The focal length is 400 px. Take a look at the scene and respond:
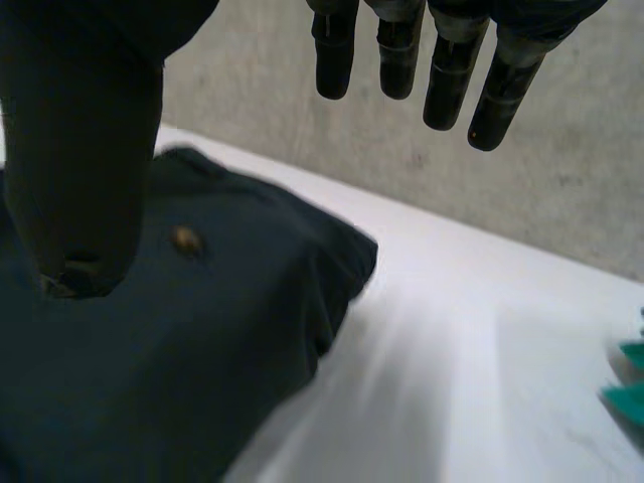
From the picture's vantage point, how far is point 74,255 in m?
0.082

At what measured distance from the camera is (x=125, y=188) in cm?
8.0

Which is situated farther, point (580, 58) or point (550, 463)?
point (580, 58)

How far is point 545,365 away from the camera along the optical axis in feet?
1.040

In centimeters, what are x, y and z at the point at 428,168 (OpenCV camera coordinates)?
(17.0, -10.8, 61.7)

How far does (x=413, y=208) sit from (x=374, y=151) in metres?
0.111

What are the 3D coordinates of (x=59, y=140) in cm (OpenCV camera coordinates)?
(-4.5, -1.7, 6.8)

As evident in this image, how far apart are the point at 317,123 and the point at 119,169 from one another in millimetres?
614

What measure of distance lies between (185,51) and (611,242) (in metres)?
0.756

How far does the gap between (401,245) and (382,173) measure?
0.655ft

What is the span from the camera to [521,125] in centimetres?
54.8

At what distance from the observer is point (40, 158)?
0.069m

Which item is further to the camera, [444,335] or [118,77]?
[444,335]

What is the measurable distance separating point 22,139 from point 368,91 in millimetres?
600

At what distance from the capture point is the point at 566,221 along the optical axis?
0.565m

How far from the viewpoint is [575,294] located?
464 mm

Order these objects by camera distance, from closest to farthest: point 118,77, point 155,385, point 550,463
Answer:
1. point 118,77
2. point 155,385
3. point 550,463

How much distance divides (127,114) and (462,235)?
1.806ft

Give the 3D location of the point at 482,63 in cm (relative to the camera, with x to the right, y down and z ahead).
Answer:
(22.5, -24.0, 54.1)

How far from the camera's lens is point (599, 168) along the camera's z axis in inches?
20.83

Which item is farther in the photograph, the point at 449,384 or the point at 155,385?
the point at 449,384

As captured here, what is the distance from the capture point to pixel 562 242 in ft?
1.889

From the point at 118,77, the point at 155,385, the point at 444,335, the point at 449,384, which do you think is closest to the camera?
the point at 118,77
